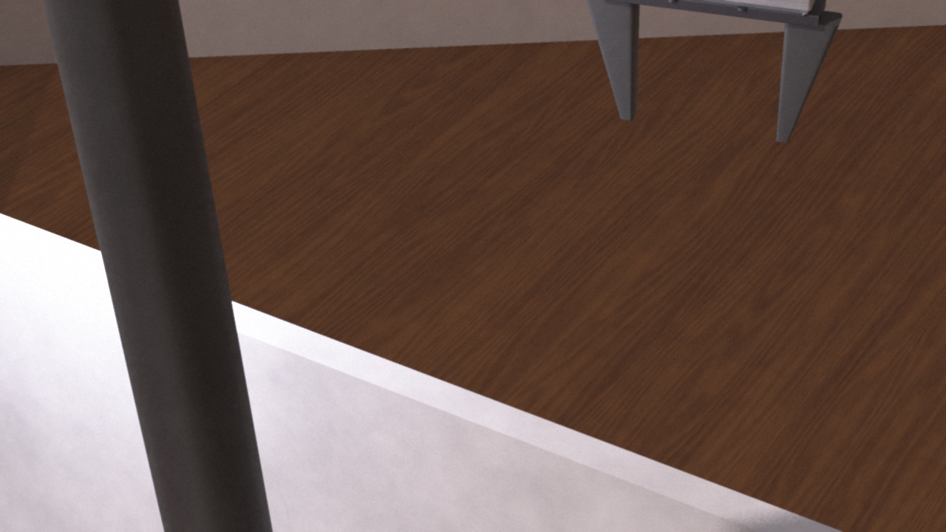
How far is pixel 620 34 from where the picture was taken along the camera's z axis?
1.03 m

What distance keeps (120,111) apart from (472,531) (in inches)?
16.26

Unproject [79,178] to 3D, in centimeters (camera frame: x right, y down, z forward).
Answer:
(-64.7, -14.4, 343.3)

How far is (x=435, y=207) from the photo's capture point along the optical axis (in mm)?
3396

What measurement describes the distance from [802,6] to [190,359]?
404 mm

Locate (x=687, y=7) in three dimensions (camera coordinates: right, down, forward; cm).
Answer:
(10.4, -12.5, 101.0)

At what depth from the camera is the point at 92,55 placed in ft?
2.06

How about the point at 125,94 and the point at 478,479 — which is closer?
the point at 125,94

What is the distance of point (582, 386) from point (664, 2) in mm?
2008

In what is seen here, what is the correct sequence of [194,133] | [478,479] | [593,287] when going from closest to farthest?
[194,133] → [478,479] → [593,287]

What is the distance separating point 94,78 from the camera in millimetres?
634

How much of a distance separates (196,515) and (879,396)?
7.691ft

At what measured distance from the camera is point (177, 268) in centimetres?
68.6

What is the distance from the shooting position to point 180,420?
729 millimetres

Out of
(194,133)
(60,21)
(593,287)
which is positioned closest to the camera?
(60,21)

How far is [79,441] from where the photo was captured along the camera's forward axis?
3.695 ft

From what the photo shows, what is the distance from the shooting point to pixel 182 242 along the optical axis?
26.79 inches

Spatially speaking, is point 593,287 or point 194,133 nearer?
point 194,133

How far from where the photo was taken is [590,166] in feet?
11.56

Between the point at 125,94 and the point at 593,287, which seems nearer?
the point at 125,94

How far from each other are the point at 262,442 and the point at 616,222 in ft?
7.74

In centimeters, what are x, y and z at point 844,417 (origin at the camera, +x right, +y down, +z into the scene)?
(52.6, 21.5, 295.5)

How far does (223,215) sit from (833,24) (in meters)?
2.42
